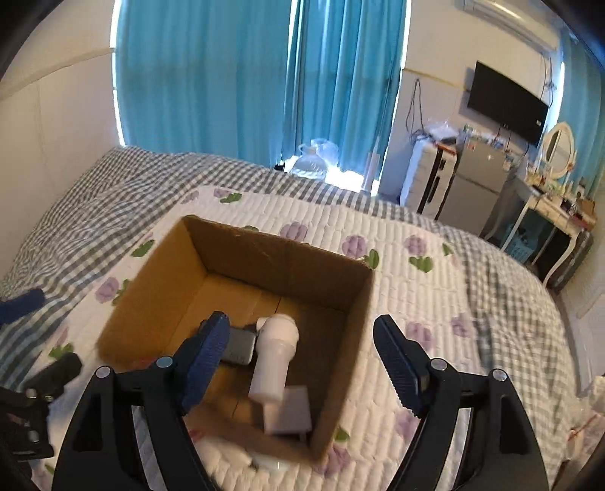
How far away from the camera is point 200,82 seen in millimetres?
879

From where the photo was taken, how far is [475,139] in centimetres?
104.8

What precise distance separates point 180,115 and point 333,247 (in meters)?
1.10

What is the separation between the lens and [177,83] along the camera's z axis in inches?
30.57

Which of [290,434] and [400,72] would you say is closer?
[290,434]

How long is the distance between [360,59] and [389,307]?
195.5 centimetres

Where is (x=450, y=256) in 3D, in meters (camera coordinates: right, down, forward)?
(0.255, 0.005, 0.342)

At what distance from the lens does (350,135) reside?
179.1 cm

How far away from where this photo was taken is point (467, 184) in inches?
48.19

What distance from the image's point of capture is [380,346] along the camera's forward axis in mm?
94

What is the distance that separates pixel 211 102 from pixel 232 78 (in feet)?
0.72

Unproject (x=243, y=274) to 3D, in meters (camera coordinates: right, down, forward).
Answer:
(-0.072, 0.025, 0.281)

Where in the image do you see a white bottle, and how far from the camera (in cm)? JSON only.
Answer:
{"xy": [273, 354], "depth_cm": 20.7}

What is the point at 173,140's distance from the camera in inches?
37.59

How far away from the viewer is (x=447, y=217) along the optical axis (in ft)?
4.70

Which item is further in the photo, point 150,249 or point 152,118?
point 152,118

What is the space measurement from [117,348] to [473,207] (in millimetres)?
1839

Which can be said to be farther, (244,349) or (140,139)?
(140,139)
